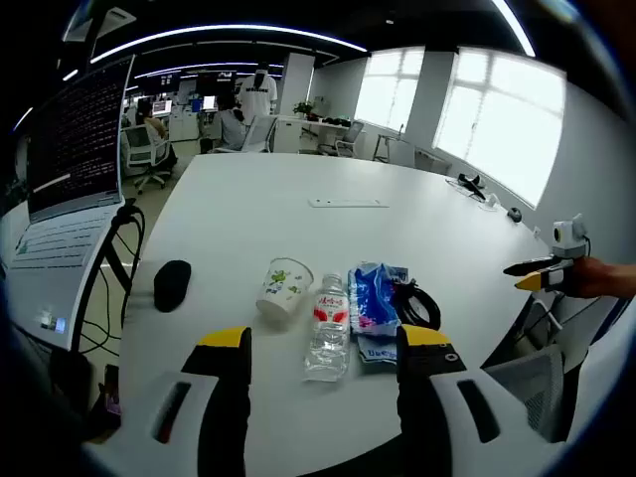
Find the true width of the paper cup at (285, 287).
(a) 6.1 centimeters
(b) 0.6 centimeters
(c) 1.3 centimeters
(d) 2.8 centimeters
(a)
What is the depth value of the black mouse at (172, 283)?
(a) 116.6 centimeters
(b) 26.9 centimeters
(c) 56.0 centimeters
(b)
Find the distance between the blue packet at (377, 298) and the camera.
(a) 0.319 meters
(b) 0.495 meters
(a)
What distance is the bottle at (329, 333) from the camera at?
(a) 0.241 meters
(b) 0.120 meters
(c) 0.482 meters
(a)
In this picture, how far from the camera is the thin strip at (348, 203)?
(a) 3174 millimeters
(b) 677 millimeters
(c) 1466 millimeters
(b)
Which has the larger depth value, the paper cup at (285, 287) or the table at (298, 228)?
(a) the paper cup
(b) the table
(b)
